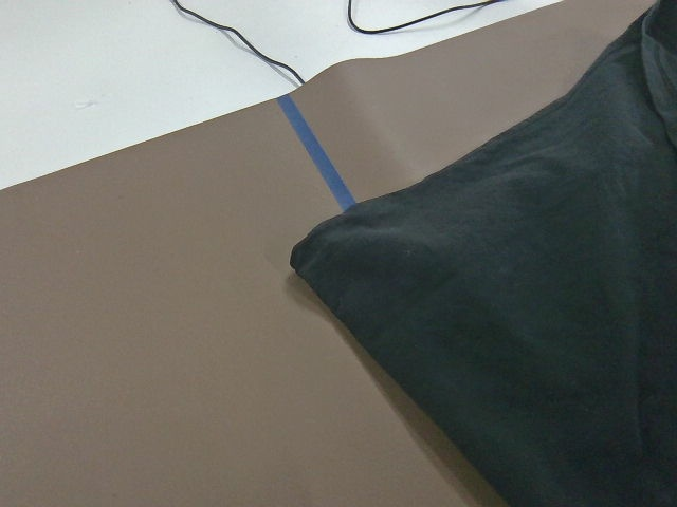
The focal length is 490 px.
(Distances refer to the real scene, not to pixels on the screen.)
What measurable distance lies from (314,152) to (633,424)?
0.237 m

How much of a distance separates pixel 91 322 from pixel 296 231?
12.5 centimetres

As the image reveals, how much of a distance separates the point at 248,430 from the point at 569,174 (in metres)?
0.234

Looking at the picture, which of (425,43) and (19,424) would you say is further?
(425,43)

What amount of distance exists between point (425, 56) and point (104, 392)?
318mm

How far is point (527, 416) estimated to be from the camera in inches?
9.14

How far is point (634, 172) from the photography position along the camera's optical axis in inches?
12.04

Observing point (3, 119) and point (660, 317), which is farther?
point (3, 119)

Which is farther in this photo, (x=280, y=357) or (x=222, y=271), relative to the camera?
(x=222, y=271)

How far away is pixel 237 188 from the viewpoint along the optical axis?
316mm

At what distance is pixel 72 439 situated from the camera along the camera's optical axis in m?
0.239

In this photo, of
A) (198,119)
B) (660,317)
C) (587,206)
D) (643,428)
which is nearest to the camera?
(643,428)

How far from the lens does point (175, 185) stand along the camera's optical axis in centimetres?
31.9

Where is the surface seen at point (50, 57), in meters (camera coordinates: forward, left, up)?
(0.550, 0.324, 0.224)

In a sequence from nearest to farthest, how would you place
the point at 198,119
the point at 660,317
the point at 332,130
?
the point at 660,317, the point at 332,130, the point at 198,119

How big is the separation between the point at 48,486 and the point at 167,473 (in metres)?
0.056

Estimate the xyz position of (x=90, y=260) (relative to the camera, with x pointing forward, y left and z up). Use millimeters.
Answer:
(291, 147, -2)

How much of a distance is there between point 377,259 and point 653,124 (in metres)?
0.223

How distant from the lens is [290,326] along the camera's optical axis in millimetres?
267

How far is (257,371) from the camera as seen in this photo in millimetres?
255

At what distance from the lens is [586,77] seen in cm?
34.4

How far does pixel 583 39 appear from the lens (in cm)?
38.8

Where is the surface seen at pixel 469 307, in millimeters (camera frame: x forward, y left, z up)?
(249, -66, -26)
